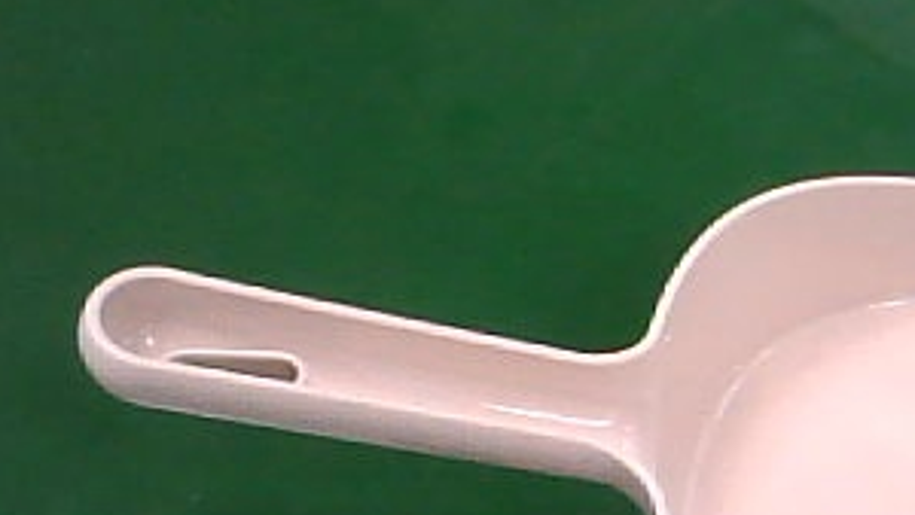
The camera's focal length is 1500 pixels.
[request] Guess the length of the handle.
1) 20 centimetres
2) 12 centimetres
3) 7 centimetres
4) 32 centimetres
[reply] 2
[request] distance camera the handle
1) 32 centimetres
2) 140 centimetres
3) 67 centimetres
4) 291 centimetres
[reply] 1
